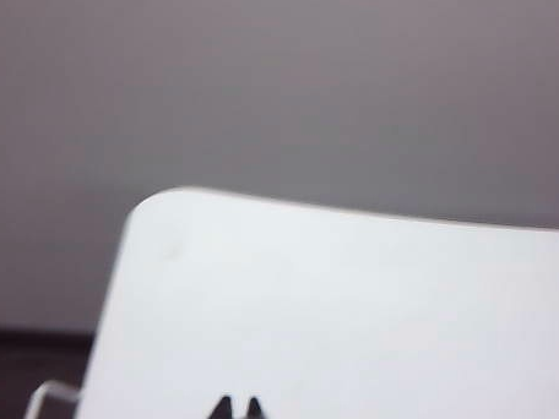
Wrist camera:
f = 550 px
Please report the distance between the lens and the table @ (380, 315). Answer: 39.4 centimetres.
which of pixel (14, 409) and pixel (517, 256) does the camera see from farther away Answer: Pixel (14, 409).
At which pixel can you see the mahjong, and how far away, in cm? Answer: Not in the image.
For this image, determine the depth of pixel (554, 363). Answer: 37.9 centimetres.
